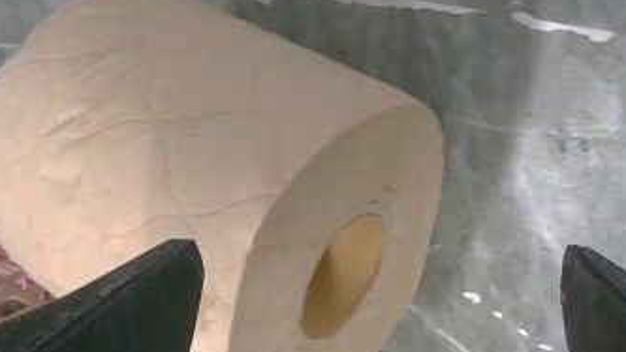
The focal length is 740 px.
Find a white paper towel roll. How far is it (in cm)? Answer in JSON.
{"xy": [145, 121], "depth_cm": 19.0}
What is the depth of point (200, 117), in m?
0.187
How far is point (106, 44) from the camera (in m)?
0.208
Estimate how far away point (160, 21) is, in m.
0.218
